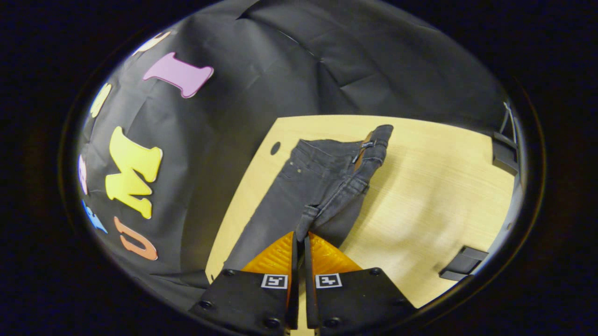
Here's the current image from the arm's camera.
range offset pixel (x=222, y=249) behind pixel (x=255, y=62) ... 3 inches
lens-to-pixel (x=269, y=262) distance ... 3 inches
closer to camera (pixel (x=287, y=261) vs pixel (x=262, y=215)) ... Pixel (x=287, y=261)
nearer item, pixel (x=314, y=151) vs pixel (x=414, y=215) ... Pixel (x=414, y=215)
